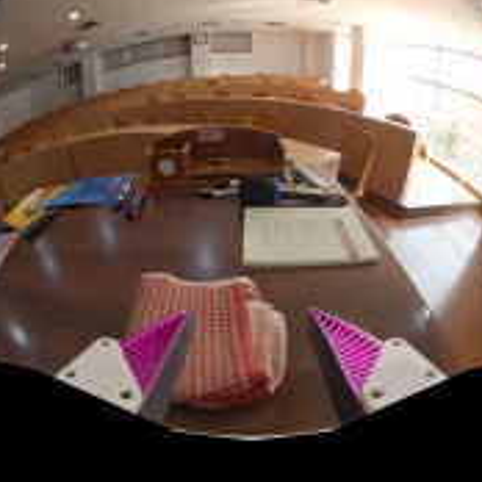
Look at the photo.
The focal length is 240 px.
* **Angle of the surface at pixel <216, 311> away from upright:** 87 deg
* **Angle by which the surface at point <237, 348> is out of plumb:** 49 deg
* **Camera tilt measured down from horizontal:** 39 deg
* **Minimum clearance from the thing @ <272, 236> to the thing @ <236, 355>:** 6.1 centimetres
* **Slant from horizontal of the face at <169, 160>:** 78 deg
